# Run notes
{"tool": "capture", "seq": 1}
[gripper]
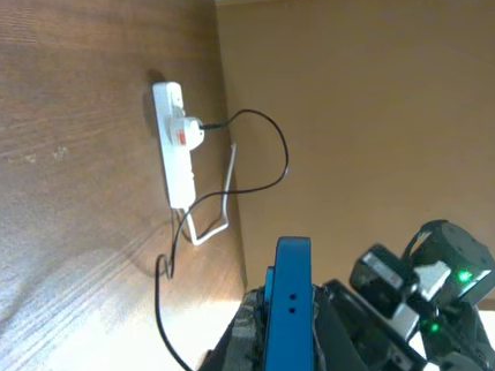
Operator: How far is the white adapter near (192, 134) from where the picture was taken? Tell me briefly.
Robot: 598 mm from the camera.
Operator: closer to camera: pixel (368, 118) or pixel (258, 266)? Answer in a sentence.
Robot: It's pixel (368, 118).
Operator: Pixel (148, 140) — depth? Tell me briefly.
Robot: 579 mm from the camera.
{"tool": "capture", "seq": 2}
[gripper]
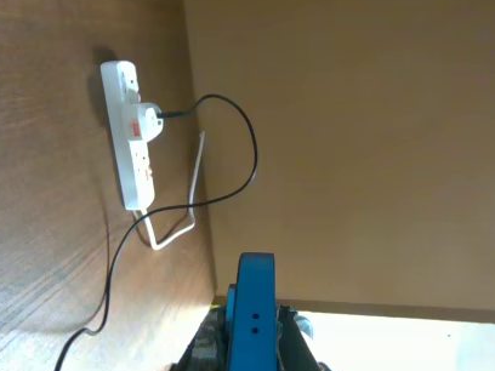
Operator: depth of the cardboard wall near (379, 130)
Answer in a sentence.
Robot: It's about 844 mm away.
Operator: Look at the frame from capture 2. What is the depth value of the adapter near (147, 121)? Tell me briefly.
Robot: About 516 mm from the camera.
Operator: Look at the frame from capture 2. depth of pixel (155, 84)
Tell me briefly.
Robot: 692 mm.
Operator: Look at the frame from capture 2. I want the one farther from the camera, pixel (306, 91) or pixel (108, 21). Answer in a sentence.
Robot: It would be pixel (306, 91).
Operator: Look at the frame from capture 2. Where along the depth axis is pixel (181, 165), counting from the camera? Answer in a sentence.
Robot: The depth is 811 mm.
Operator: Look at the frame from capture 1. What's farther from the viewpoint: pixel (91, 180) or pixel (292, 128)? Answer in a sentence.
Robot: That would be pixel (292, 128).
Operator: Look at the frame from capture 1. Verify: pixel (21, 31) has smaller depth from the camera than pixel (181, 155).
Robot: yes
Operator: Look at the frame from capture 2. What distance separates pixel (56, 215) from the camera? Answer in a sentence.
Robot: It's 420 mm away.
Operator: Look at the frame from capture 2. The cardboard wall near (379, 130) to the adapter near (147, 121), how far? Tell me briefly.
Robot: Best guess: 529 mm.
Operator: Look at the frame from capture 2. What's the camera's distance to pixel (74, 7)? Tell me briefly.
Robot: Close to 466 mm.
